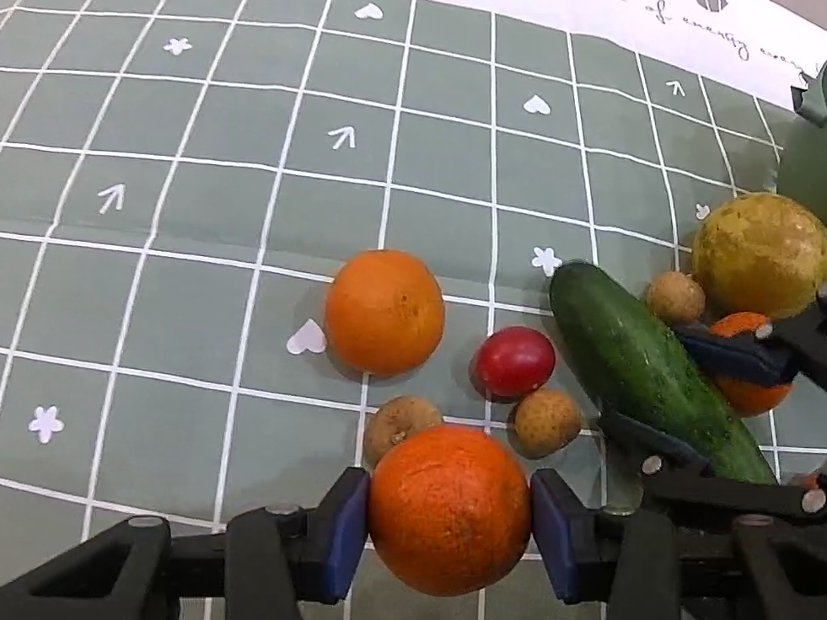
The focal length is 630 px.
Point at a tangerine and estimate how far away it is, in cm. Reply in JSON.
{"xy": [448, 510], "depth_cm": 13.2}
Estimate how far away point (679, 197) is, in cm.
31.7
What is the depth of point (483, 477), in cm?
13.7
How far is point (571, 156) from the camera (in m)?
0.309
